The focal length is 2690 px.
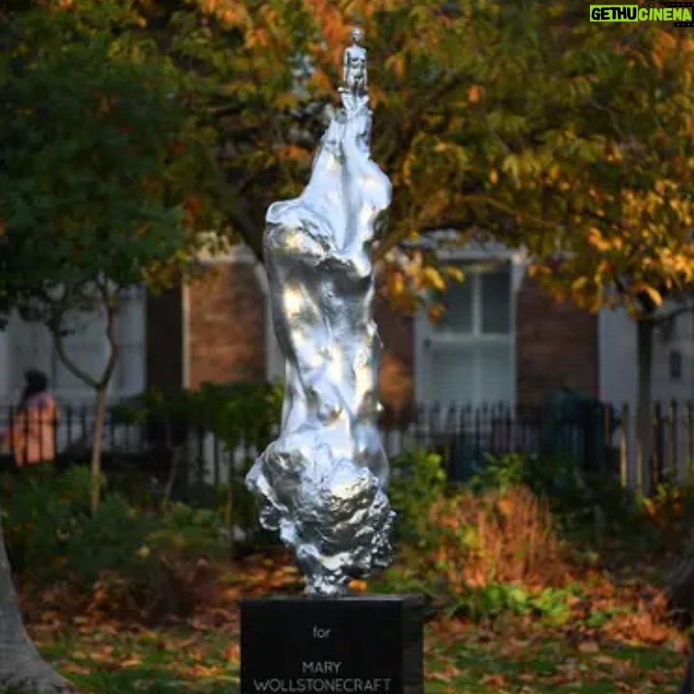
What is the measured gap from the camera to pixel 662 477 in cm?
2441

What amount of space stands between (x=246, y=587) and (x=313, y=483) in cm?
745

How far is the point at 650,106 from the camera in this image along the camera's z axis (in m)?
20.6

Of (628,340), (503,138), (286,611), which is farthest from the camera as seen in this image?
(628,340)

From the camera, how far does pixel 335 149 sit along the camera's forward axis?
14000mm

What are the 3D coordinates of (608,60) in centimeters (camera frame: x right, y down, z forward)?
(196, -215, 2012)

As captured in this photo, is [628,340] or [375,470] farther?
[628,340]

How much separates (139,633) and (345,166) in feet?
19.4

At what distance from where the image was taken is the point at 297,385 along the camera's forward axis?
13820 mm

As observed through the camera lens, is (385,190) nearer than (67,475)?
Yes

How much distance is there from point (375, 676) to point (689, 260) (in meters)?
9.03

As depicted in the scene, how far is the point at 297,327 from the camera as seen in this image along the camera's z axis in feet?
45.3

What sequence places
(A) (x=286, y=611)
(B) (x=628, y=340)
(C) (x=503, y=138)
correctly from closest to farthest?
(A) (x=286, y=611)
(C) (x=503, y=138)
(B) (x=628, y=340)

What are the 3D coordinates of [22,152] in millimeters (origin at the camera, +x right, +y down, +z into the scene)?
(-2378, -1424, 19688)

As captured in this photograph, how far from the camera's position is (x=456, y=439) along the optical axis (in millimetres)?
26672

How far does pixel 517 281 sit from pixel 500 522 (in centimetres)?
960

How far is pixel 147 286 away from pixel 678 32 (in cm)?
654

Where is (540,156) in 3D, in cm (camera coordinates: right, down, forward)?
(146, -144, 2028)

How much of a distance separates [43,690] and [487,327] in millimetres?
16259

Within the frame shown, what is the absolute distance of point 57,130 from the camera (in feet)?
65.6

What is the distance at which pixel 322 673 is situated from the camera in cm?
1309

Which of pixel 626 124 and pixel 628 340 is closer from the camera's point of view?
pixel 626 124

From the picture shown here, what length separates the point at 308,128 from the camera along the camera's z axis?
22.2 m
